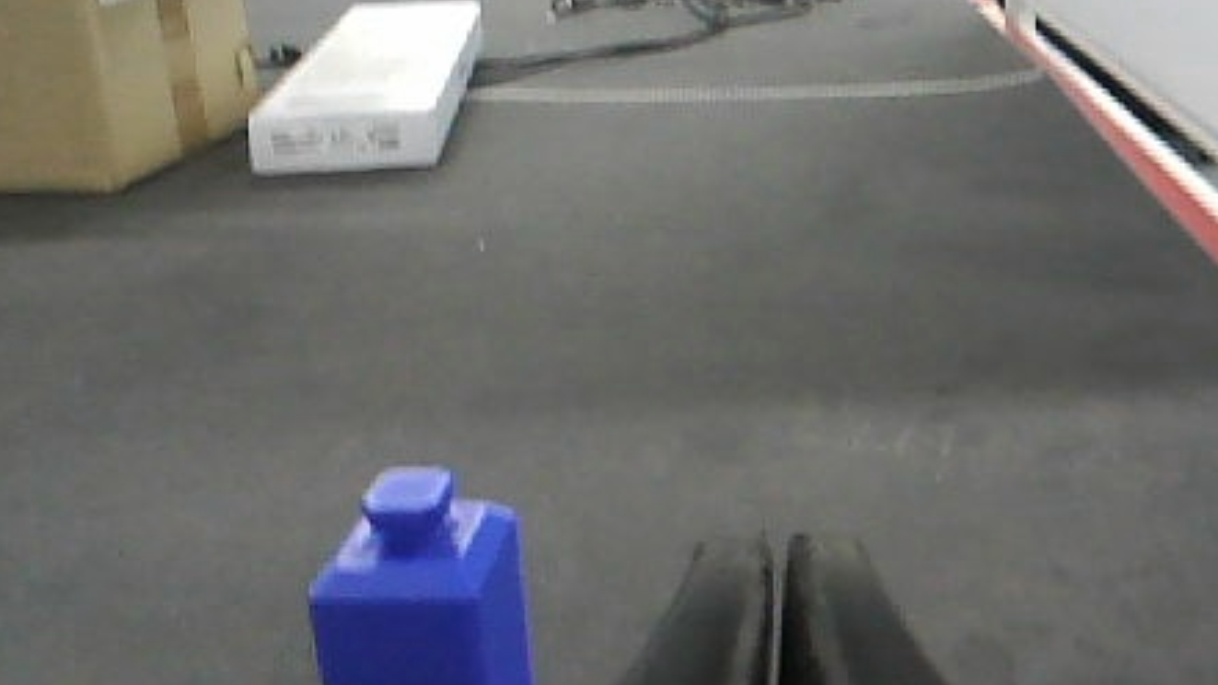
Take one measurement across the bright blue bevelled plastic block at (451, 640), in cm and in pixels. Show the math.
True size ≈ 5.7 cm
Endpoints: (317, 654), (526, 633)
Apparent size = √((526 − 317)² + (654 − 633)²) = 210 px
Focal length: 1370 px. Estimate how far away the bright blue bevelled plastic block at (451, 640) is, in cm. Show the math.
Distance from the camera = focal length × true size ÷ apparent size = 1370 × 5.7 ÷ 210 = 37.2 cm
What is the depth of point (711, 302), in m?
0.76
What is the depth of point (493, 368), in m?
0.68
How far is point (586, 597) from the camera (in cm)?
47.7
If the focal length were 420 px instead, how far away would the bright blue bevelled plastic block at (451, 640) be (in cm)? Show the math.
Distance from the camera = focal length × true size ÷ apparent size = 420 × 5.7 ÷ 210 = 11.4 cm
